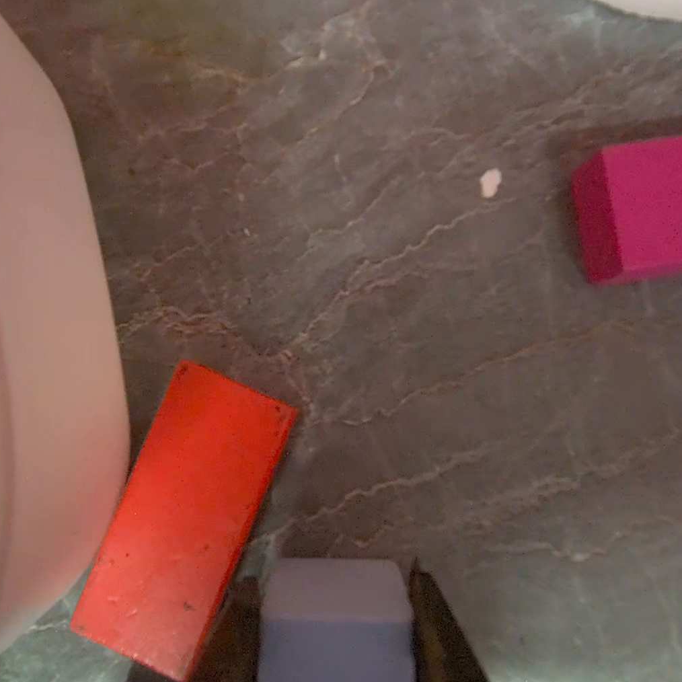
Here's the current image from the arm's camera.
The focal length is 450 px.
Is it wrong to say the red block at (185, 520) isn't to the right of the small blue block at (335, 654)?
No
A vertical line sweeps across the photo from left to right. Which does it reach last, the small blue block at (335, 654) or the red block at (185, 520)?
The small blue block
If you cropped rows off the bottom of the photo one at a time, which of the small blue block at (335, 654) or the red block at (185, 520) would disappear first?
The small blue block
